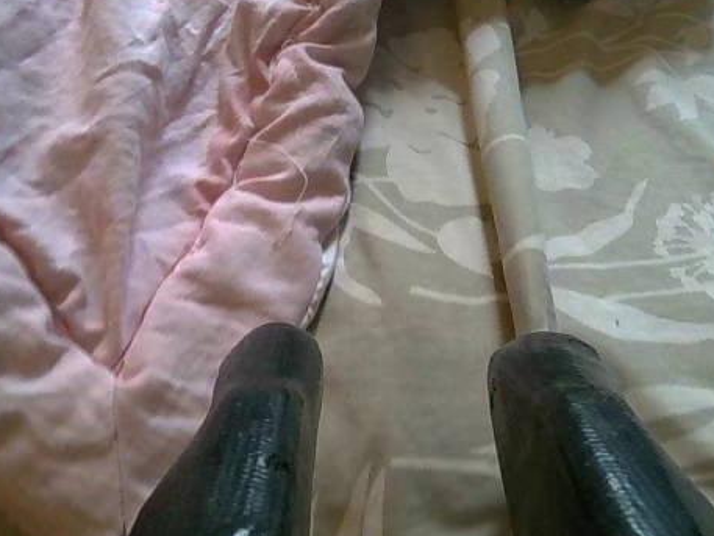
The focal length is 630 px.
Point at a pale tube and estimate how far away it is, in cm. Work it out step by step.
Location: (500, 141)
Opposite edges: (479, 152), (527, 145)
Size in the image = √((527 − 479)² + (152 − 145)²) = 49 px
Physical size ≈ 2.0 cm
Distance from the camera = focal length × physical size / size in the image = 630 × 2.0 / 49 = 25.7 cm
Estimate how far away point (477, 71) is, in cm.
29.2
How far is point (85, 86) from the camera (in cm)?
22.4
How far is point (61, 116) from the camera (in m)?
0.216
